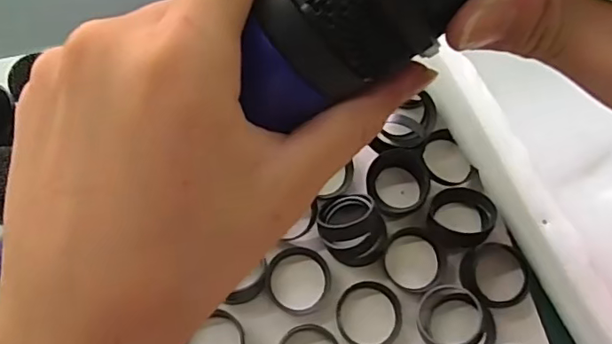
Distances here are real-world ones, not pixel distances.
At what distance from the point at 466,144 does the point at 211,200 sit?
0.938ft

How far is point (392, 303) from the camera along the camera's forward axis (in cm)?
35.7

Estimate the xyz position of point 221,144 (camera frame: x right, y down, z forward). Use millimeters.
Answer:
(-20, -6, 124)

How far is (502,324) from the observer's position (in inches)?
13.71

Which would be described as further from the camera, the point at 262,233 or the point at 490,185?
the point at 490,185

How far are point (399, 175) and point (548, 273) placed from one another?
11.9cm

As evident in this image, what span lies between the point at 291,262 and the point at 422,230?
9.5cm

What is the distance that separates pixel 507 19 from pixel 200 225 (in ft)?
0.305

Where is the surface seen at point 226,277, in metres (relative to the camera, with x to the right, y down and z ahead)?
(-0.021, 0.028, 0.139)

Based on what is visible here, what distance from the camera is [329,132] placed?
149 mm

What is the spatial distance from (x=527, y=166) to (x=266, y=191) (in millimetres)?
250

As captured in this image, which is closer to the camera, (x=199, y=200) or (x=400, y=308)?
(x=199, y=200)

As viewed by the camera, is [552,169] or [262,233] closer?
[262,233]

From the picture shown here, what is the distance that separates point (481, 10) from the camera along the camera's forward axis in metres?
0.127

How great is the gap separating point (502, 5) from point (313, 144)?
6.0 cm

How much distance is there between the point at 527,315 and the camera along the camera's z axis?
354 millimetres

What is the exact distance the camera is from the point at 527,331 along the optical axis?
350mm

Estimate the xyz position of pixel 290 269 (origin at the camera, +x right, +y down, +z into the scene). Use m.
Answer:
(-0.011, 0.068, 0.364)

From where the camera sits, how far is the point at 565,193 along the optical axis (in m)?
0.362

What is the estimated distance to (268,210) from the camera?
14.1 cm

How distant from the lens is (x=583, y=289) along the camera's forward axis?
0.318 m

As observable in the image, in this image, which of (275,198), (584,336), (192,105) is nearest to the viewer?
(192,105)

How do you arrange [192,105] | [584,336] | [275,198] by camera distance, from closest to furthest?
[192,105], [275,198], [584,336]
